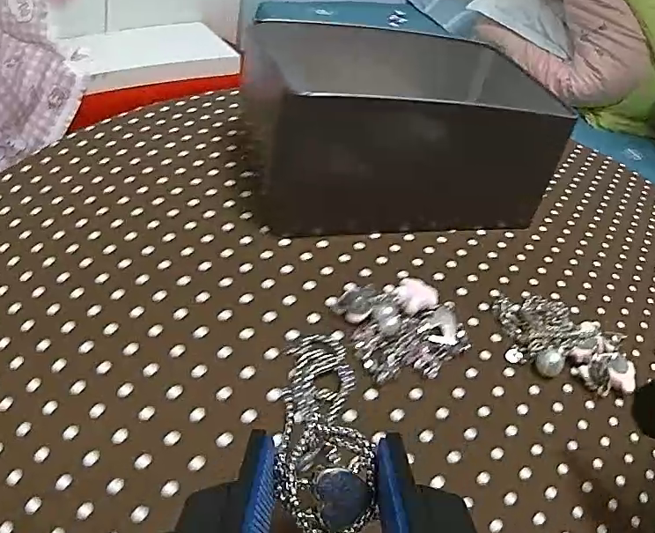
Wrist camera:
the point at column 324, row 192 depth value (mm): 223
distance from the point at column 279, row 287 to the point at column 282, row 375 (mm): 43
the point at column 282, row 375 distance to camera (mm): 180
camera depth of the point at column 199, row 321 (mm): 192
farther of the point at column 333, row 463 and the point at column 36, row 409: point at column 36, row 409
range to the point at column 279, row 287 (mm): 212
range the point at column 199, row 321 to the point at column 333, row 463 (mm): 90
